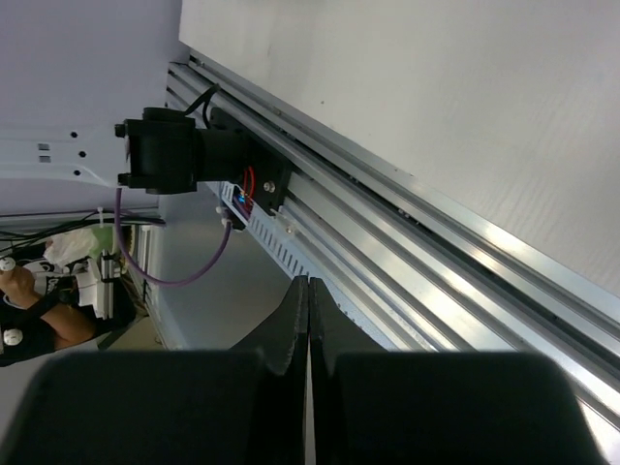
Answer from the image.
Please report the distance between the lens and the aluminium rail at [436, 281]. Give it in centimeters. 28.7 centimeters.
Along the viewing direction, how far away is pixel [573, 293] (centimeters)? 21.7 centimeters.
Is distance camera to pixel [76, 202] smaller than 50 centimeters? No.
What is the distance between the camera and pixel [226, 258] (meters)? 0.560 meters.
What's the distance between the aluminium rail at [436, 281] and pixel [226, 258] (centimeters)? 35.2 centimeters.
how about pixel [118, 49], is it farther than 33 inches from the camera No.
